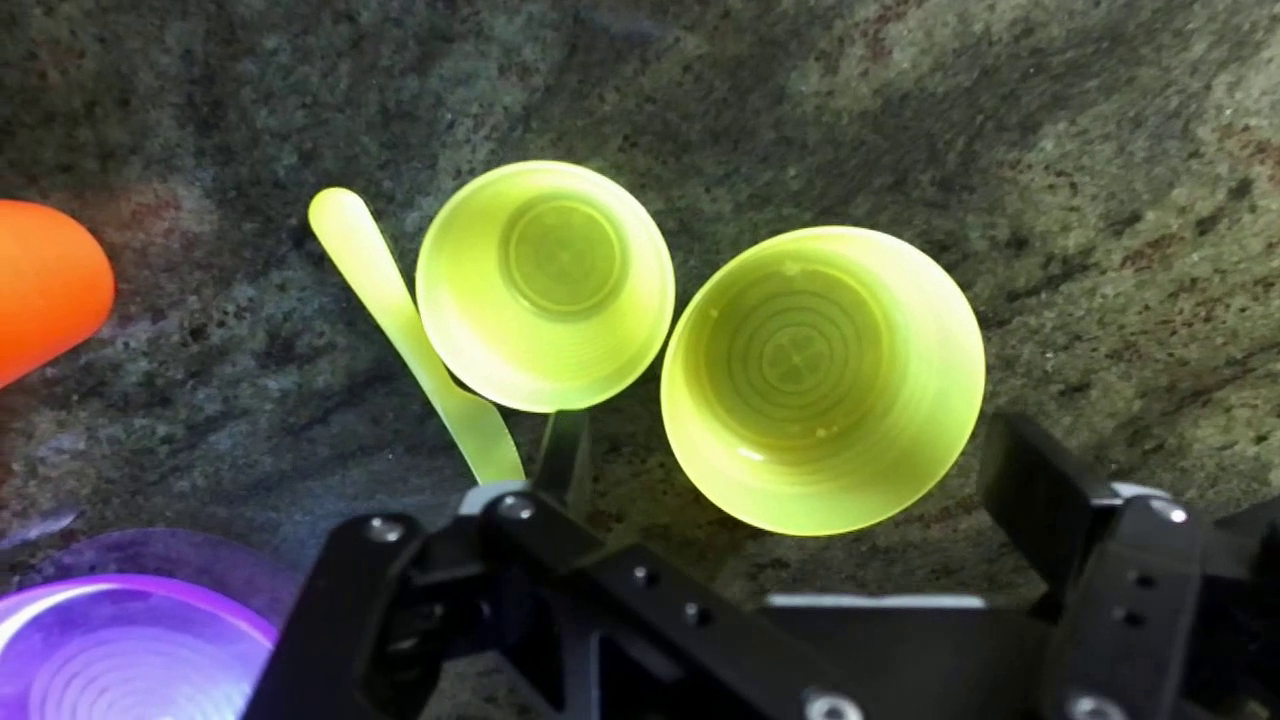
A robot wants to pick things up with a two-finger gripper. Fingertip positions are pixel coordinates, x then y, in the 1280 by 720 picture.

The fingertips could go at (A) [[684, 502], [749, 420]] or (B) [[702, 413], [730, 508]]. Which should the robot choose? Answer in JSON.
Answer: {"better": "A", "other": "slips"}

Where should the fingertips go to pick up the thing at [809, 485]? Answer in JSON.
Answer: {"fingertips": [[654, 479], [762, 424]]}

